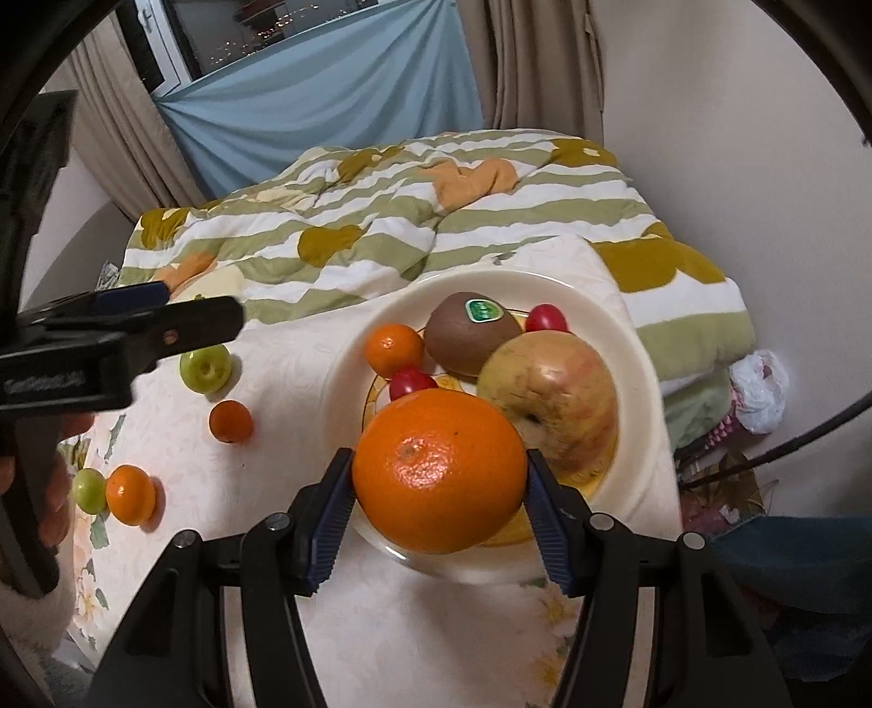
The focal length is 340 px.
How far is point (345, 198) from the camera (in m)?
0.81
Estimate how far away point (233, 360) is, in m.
0.28
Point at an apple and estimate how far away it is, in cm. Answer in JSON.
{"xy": [551, 409], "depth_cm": 13.1}
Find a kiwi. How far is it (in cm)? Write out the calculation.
Position in the image: (471, 332)
Opposite edges: (435, 362), (496, 302)
Apparent size = √((496 - 435)² + (362 - 302)²) = 86 px
Physical size ≈ 5.2 cm
Depth = focal length · physical size / apparent size = 340 · 5.2 / 86 = 20.6 cm
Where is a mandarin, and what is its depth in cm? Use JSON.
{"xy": [393, 348], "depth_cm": 20.5}
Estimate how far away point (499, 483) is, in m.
0.09
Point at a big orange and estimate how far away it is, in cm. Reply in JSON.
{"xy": [438, 471], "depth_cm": 9.2}
